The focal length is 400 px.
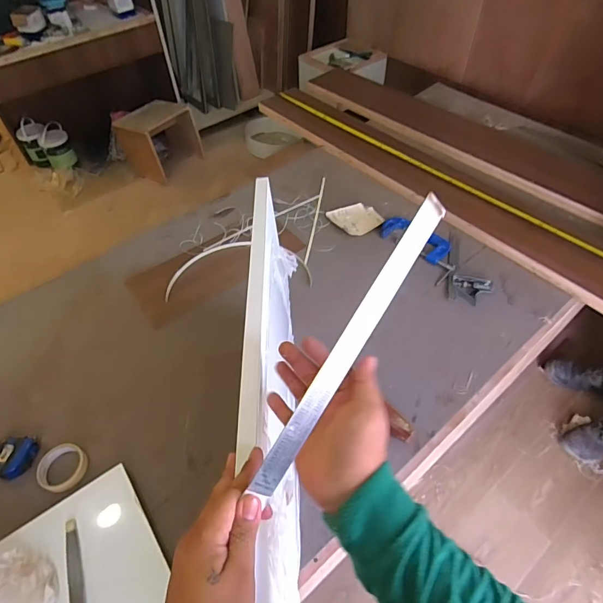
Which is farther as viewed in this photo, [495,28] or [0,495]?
[495,28]

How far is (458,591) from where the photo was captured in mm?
302

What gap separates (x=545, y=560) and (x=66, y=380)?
138.5 cm

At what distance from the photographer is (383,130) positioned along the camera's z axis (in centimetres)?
161.2

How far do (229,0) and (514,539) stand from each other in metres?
2.913

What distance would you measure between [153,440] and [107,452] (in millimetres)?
95

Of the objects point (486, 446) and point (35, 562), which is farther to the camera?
point (486, 446)

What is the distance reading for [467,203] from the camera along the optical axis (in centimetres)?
127.4

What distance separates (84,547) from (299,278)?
74.3cm

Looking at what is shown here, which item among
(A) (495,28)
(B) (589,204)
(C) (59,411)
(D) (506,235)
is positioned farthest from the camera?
(A) (495,28)

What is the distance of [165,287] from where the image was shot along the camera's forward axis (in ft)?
3.595

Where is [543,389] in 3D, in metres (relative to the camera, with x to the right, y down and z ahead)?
(0.864, 0.315, 1.455)

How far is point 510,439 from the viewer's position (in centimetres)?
138.1

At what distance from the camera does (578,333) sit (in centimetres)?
152.9

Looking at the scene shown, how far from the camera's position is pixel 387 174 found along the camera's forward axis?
1.384 meters

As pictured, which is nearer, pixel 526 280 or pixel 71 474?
pixel 71 474

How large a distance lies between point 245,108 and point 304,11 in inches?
25.51

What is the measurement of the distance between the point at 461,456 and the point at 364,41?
2159 mm

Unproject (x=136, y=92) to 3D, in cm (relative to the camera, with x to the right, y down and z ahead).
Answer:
(-93.0, -117.3, 225.6)

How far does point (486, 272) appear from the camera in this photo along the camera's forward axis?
43.29 inches

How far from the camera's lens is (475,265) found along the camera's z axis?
1.120m

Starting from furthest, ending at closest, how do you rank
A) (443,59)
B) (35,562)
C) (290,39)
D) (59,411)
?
(290,39) > (443,59) > (59,411) > (35,562)

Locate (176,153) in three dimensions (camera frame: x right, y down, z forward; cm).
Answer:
(-75.4, -89.2, 242.1)
